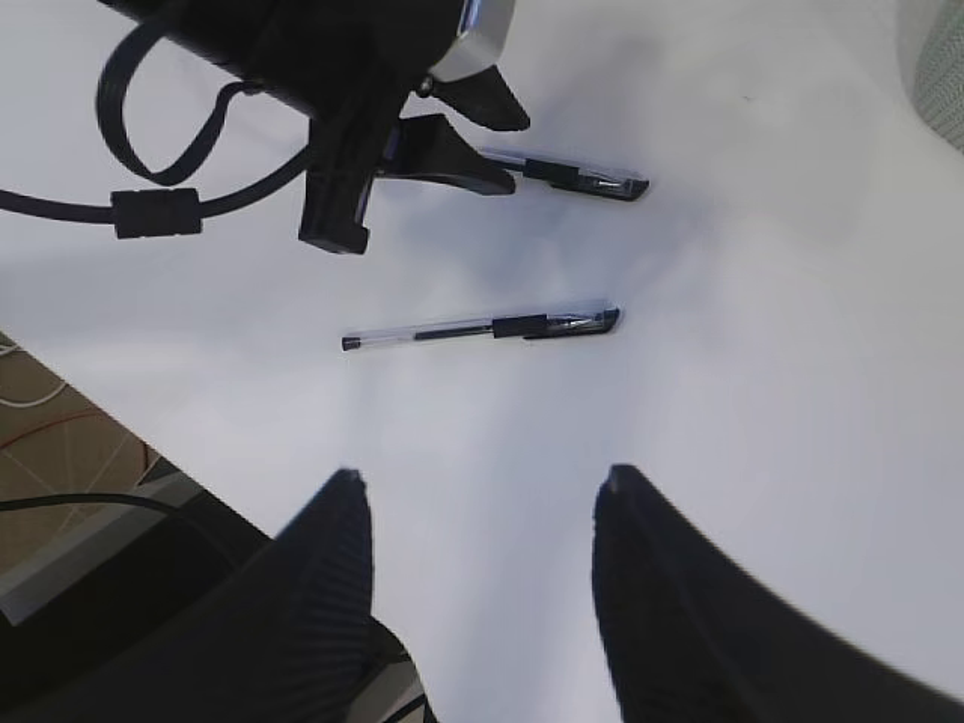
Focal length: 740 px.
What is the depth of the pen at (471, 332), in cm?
40.1
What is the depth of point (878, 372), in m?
0.380
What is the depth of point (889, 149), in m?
0.395
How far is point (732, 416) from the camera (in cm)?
38.4
